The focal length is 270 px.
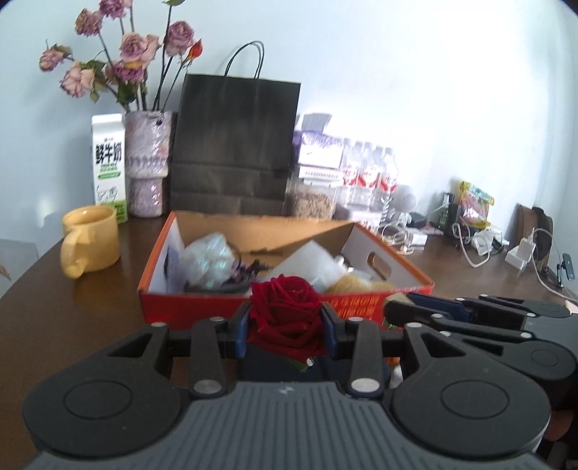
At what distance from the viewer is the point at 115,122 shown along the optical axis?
437 millimetres

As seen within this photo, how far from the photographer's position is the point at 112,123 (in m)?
0.431

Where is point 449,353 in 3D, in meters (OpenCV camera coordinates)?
(0.055, 0.038, 0.075)

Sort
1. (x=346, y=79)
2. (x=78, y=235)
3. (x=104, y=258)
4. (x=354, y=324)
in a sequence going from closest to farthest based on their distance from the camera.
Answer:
(x=354, y=324)
(x=78, y=235)
(x=104, y=258)
(x=346, y=79)

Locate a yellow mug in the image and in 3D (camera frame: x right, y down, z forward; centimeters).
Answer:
(90, 240), at (-27.9, -0.1, 31.0)

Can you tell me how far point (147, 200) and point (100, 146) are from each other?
17.0cm

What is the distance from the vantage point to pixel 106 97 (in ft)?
1.664

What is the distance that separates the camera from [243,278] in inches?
12.61

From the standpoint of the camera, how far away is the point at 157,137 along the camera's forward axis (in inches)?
19.27

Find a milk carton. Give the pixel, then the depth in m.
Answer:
(108, 166), 0.446 m

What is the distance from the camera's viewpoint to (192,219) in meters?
0.417

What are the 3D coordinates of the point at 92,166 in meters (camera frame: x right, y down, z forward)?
(-0.393, -0.151, 0.425)

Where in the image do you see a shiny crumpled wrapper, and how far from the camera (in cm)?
(208, 259), 28.5 cm

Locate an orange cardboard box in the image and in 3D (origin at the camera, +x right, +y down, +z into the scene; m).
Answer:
(202,304), at (-0.074, 0.054, 0.223)

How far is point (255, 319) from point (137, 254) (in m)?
0.363

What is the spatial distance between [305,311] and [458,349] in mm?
74

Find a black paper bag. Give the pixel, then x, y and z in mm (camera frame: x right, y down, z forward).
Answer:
(235, 145), at (-110, -203, 537)

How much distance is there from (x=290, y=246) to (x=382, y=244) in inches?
6.30

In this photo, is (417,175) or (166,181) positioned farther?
(417,175)

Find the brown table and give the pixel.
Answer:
[54,307]

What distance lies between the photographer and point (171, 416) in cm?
4.5

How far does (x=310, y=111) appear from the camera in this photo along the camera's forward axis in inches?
24.59

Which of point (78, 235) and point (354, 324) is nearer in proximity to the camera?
point (354, 324)
